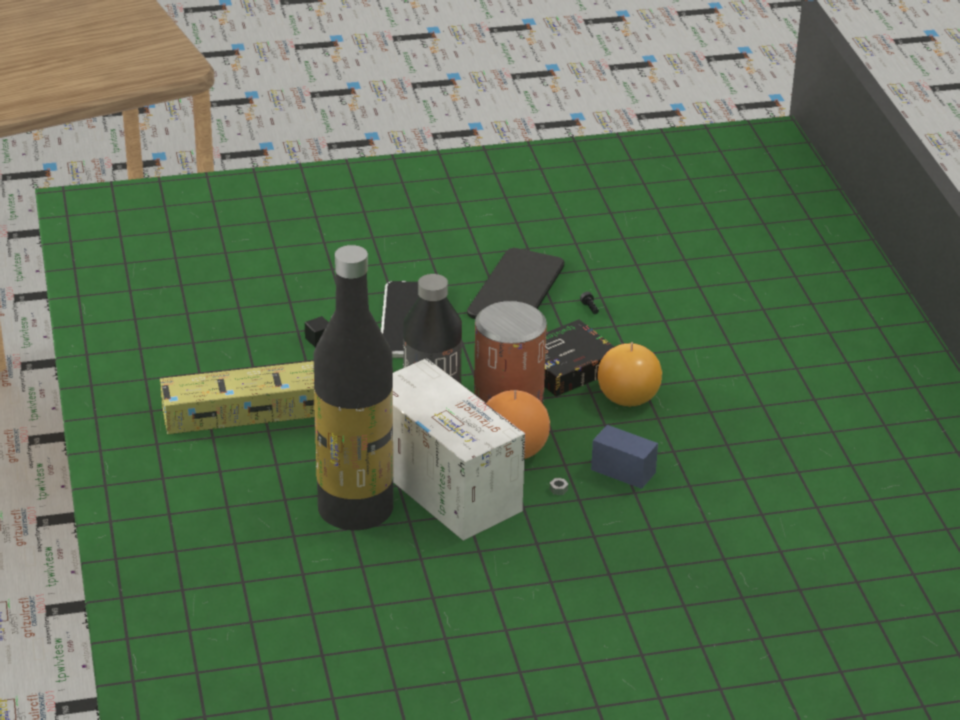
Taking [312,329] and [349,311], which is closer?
[349,311]

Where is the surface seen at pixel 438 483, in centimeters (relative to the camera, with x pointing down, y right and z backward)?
(12.2, -4.1, -226.3)

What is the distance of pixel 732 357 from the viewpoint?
2526 millimetres

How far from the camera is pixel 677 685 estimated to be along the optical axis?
6.900 ft

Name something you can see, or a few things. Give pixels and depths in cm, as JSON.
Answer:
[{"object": "nut", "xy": [558, 486], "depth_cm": 233.6}]

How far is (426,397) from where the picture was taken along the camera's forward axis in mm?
2290

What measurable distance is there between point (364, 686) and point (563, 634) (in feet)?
0.649

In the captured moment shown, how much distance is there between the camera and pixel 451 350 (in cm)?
236.0

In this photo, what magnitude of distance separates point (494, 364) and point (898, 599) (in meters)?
0.480

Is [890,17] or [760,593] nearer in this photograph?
[760,593]

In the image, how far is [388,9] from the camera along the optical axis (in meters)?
4.851

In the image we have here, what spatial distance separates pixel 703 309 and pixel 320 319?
0.435 meters

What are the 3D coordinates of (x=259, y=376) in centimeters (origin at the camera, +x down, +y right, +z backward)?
(1.7, -23.2, -241.7)

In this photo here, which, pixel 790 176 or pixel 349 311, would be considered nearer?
pixel 349 311

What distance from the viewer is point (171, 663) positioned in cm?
211.5

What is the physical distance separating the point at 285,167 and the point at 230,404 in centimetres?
53.1

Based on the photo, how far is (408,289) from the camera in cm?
260.9

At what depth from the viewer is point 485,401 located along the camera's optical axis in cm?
241.3
